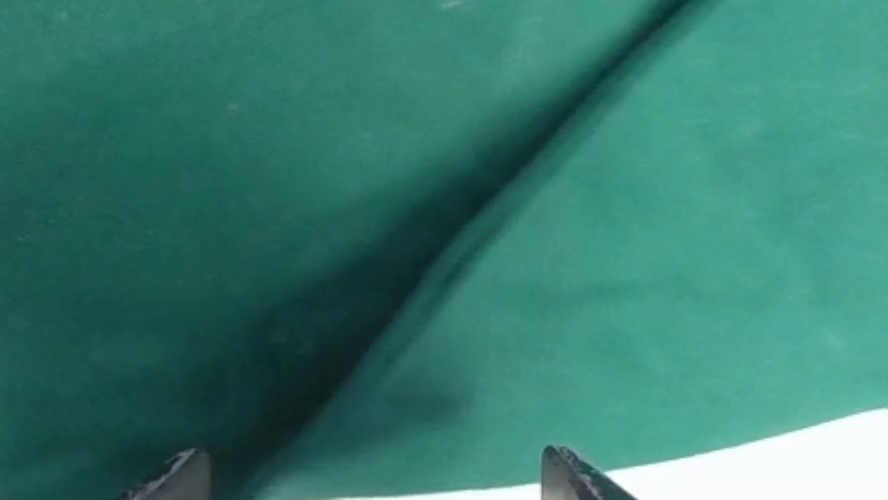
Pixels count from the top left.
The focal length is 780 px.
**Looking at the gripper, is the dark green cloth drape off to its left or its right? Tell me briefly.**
left

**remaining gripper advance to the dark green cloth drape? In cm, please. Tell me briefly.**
Approximately 3.1 centimeters.

